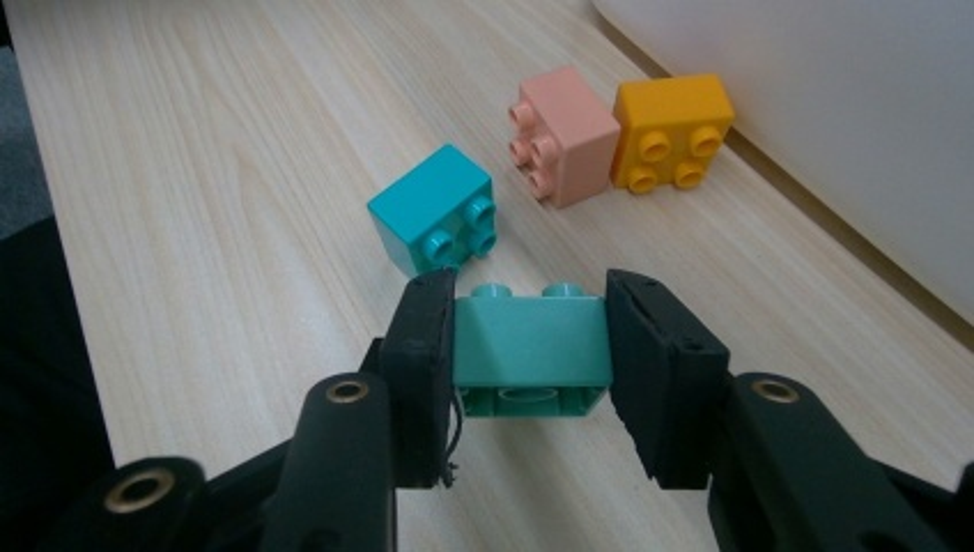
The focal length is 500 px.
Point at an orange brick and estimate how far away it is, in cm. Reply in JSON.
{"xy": [671, 129], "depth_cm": 15.0}
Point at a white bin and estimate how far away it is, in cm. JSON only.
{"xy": [830, 104], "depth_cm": 13.6}
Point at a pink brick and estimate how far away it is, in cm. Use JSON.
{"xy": [563, 129], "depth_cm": 14.9}
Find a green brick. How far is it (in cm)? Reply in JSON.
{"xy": [529, 346], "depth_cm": 9.6}
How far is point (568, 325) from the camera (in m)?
0.098
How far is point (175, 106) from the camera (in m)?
0.206
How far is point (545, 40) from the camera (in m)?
0.213
